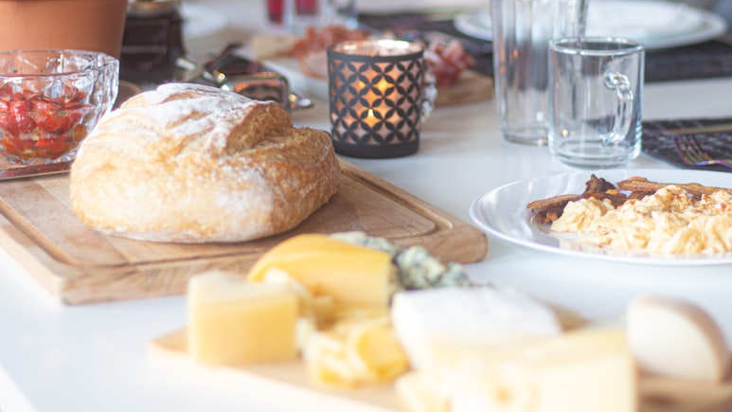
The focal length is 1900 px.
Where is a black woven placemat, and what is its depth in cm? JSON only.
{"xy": [654, 60], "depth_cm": 182.3}
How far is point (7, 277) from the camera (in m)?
1.24
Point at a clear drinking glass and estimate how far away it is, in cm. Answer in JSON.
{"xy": [530, 29], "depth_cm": 151.5}
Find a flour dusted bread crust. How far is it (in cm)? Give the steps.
Pixel: (200, 169)
Edges: (71, 170), (338, 167)
Size in pixels = √((338 - 71)² + (170 - 167)²) = 267 px
True size ≈ 17.6 cm
Depth = focal length × true size / size in pixels = 1900 × 17.6 / 267 = 125.2 cm
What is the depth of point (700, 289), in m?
1.21
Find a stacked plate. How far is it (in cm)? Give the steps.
Pixel: (626, 22)
Edges: (454, 20), (724, 24)
Size in pixels = √((724 - 454)² + (24 - 20)²) = 270 px
True size ≈ 27.3 cm
Depth = focal length × true size / size in pixels = 1900 × 27.3 / 270 = 192.1 cm
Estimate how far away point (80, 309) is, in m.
1.19
